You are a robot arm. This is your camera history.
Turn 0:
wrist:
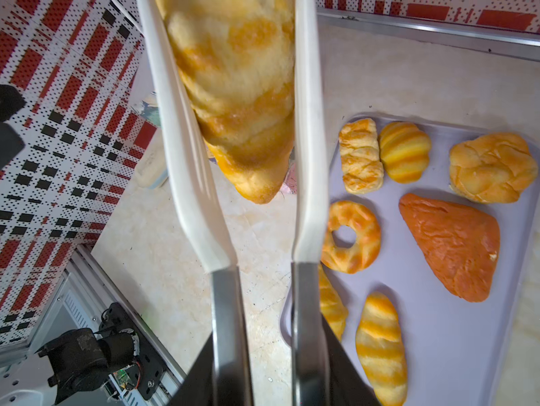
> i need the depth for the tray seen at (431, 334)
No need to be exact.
0.31 metres
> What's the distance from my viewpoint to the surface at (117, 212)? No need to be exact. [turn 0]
0.59 metres
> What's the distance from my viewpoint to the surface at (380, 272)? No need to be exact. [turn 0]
0.35 metres
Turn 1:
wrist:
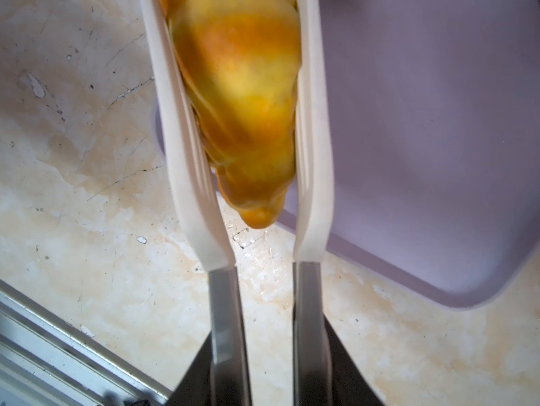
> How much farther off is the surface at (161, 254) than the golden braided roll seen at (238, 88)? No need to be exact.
0.11 metres
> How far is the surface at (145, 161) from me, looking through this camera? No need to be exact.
0.17 metres
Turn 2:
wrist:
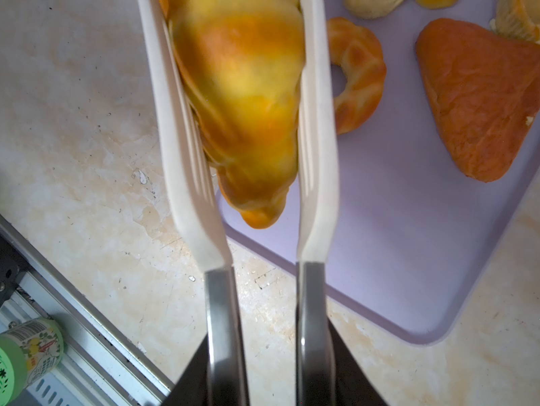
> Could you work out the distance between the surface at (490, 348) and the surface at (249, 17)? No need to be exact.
0.34 metres
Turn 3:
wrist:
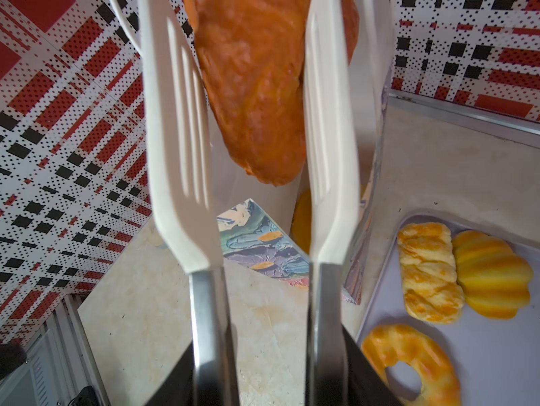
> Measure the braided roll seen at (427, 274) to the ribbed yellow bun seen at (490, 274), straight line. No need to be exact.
0.06 metres
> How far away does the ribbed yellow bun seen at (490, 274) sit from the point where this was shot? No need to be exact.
0.25 metres
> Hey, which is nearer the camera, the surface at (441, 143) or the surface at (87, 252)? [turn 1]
the surface at (441, 143)
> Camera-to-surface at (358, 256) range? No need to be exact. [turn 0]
0.34 metres
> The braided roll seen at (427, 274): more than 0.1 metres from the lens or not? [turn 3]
yes
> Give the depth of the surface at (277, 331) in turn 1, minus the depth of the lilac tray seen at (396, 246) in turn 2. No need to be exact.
-0.04 metres
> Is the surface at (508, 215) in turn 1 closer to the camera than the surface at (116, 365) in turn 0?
yes
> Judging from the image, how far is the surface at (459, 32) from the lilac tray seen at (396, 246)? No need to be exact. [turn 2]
0.19 metres
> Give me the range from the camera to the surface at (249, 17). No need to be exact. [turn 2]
0.07 metres
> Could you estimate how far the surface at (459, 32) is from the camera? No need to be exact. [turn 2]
0.20 metres
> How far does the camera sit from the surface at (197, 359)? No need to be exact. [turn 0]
0.07 metres
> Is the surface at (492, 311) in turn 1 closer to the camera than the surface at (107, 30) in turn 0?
yes
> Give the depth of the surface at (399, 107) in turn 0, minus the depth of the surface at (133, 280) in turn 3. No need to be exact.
-0.11 metres
